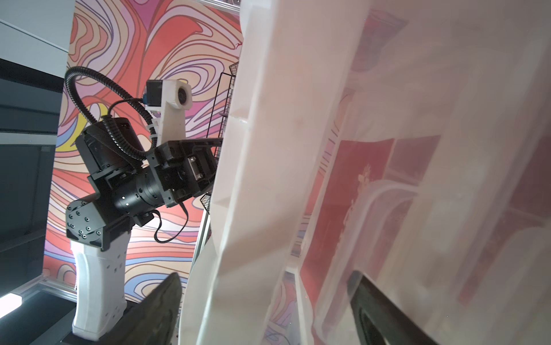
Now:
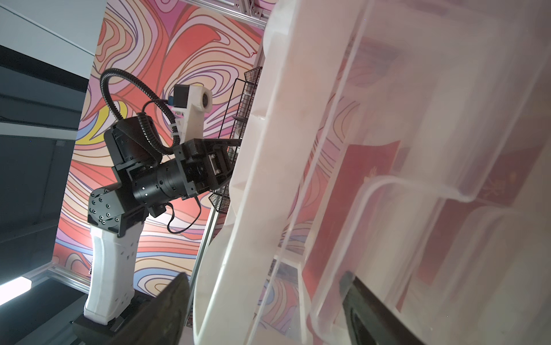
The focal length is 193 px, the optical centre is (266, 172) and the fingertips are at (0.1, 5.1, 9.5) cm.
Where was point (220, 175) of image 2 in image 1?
[202, 180]
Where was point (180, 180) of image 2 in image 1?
[157, 189]
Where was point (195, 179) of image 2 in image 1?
[174, 186]
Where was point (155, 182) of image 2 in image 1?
[134, 191]
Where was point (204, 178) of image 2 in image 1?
[185, 184]
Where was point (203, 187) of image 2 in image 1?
[184, 194]
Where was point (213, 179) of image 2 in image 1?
[194, 185]
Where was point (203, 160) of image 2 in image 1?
[183, 164]
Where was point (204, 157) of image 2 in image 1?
[183, 161]
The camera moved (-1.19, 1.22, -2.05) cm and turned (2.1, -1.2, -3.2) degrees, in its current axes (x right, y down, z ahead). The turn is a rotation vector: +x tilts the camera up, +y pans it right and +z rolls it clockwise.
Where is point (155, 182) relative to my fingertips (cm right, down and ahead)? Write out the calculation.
Match in image 1: (134, 191)
Lens distortion: small
Corrected for the turn = (134, 191) rotated by (-2.1, 1.2, 3.2) degrees = (138, 191)
Disparity in x = 138 - 155 = -17 px
Pixels from centre = 138 - 266 = -128 px
Depth = (focal length * move right - pixels from centre * move ahead) / disparity = (193 * (-1.19) - (-128) * (-2.05)) / (-17) = (-229.67 - 262.4) / (-17) = -492.07 / (-17) = 28.9 cm
Right of the camera = (x - centre x) * depth / focal length = (155 - 266) * 28.9 / 193 = -16.6 cm
Down from the camera = (y - centre y) * depth / focal length = (182 - 172) * 28.9 / 193 = 1.5 cm
Offset = (right, down, depth) - fingertips = (-16.6, 1.5, 28.9) - (0.1, 5.1, 9.5) = (-16.7, -3.6, 19.4) cm
Between the fingers? no
